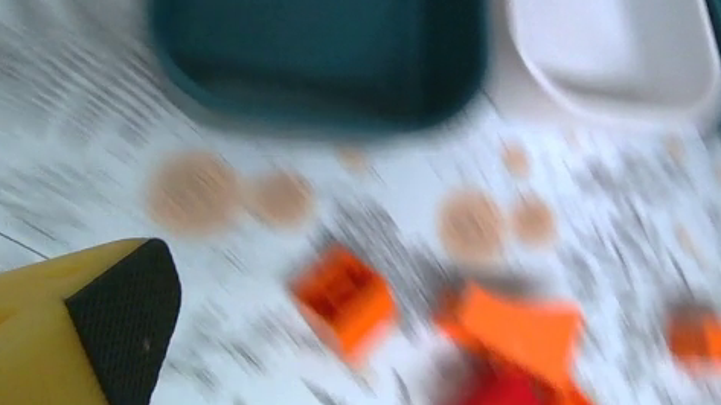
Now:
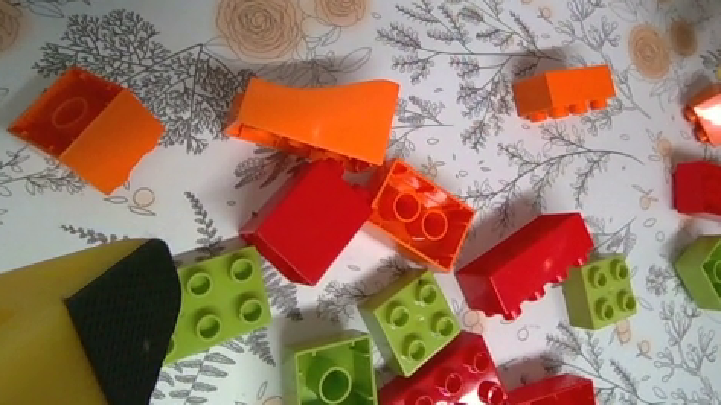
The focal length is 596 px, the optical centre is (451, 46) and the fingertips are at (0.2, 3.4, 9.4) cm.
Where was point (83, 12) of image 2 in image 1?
[351, 206]
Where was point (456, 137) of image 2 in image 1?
[616, 371]
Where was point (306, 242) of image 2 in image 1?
out of view
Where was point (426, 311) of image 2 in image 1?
out of view
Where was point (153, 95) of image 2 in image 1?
[389, 283]
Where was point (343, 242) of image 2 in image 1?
out of view
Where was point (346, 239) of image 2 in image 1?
out of view
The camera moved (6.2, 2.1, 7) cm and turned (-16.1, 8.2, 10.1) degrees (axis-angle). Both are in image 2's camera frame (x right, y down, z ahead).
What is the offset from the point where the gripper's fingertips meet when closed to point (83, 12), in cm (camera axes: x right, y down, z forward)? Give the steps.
Same point in image 1: (351, 206)
Lens distortion: small
Corrected for the turn = (351, 206) rotated by (16.1, -8.2, -10.1) degrees = (281, 60)
Disparity in x = 281 - 83 = 198 px
Pixels from centre = 281 - 451 = -170 px
Depth = (focal length * move right - pixels from centre * move ahead) / disparity = (596 * 6.2 - (-170) * 7) / 198 = (3695.2 - (-1190)) / 198 = 4885.2 / 198 = 24.7 cm
Right of the camera ~ -15.5 cm
Down from the camera ~ -1.4 cm
Offset = (right, down, depth) - fingertips = (-15.5, -1.4, 24.7) - (0.2, 3.4, 9.4) = (-15.7, -4.8, 15.3) cm
Is that point where the fingertips would close? no
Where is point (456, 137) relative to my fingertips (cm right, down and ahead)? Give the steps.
Same point in image 1: (616, 371)
Lens distortion: small
Corrected for the turn = (616, 371) rotated by (16.1, -8.2, -10.1) degrees = (550, 151)
Disparity in x = 550 - 456 = 94 px
Pixels from centre = 550 - 451 = 99 px
Depth = (focal length * move right - pixels from centre * move ahead) / disparity = (596 * 6.2 - 99 * 7) / 94 = (3695.2 - 693) / 94 = 3002.2 / 94 = 31.9 cm
Right of the camera = (x - centre x) * depth / focal length = (456 - 451) * 31.9 / 596 = 0.3 cm
Down from the camera = (y - centre y) * depth / focal length = (137 - 46) * 31.9 / 596 = 4.9 cm
Offset = (right, down, depth) - fingertips = (0.3, 4.9, 31.9) - (0.2, 3.4, 9.4) = (0.1, 1.5, 22.5) cm
Is that point where the fingertips would close? no
